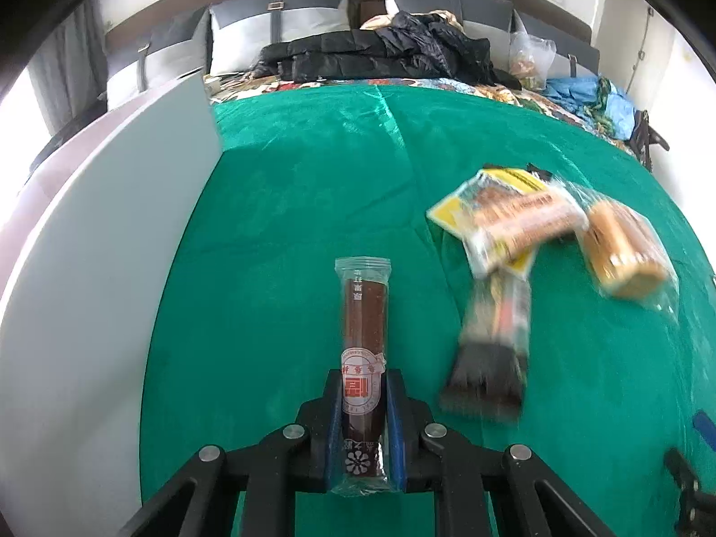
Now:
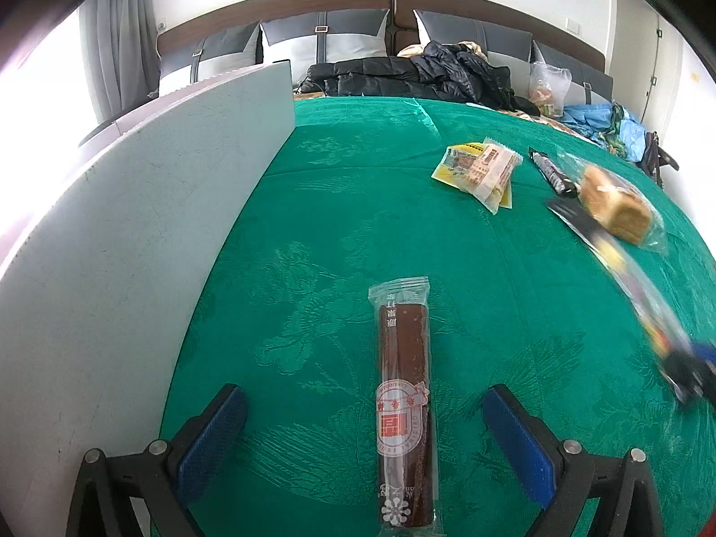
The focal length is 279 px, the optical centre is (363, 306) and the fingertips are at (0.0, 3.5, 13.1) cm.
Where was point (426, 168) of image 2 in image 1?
[387, 229]
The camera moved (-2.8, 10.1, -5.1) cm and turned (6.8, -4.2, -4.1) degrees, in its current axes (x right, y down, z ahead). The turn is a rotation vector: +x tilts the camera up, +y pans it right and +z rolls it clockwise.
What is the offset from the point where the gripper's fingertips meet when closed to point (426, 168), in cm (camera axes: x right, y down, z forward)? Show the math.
Match in image 1: (387, 229)
Lens distortion: too large to triangulate
Depth by eye: about 22.8 cm
Right of the camera: about 5.8 cm
Down from the camera: about -12.7 cm
Offset = (right, down, depth) - fingertips = (5.8, -12.7, 22.8) - (0.0, 3.5, 13.1) = (5.8, -16.2, 9.7) cm
Between the fingers? no
